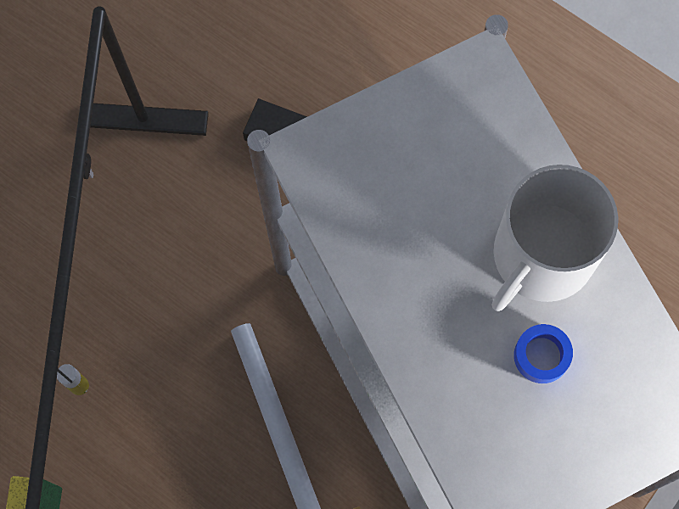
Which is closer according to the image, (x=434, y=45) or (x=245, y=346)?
(x=245, y=346)

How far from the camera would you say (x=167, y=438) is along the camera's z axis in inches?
63.99

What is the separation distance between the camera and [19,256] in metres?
1.686

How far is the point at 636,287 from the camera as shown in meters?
1.203

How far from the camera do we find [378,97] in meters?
1.252

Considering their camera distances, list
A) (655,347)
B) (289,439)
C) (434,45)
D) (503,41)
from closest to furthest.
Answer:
(655,347)
(503,41)
(289,439)
(434,45)

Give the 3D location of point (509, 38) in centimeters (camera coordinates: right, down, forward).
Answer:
(21.7, -27.5, 175.4)

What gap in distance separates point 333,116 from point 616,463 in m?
0.394

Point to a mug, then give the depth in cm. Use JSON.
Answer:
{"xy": [553, 234], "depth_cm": 121.2}

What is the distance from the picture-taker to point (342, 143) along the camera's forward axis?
1241mm

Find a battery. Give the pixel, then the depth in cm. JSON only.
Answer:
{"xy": [75, 377], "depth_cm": 142.3}

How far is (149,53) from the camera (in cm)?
175.4

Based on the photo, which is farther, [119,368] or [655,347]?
[119,368]

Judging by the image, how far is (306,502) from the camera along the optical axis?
5.179 ft

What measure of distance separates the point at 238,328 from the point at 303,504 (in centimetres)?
22.0

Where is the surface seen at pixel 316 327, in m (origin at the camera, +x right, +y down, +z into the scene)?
(-0.028, 0.086, 1.642)

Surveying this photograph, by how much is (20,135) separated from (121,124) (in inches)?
5.09

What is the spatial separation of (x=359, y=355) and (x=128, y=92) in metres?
0.451

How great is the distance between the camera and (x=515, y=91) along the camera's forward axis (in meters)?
1.252
